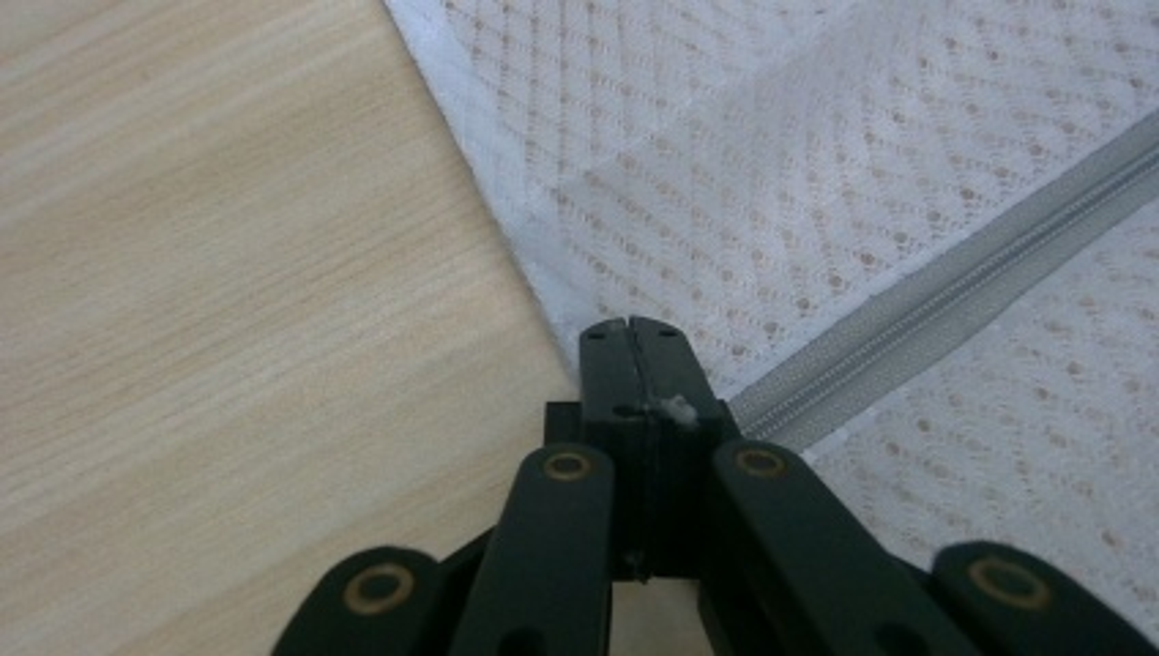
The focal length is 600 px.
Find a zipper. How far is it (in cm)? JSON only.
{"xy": [944, 293], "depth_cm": 11.7}
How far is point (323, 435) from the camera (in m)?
0.110
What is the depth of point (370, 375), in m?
0.113
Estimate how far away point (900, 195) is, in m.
0.121
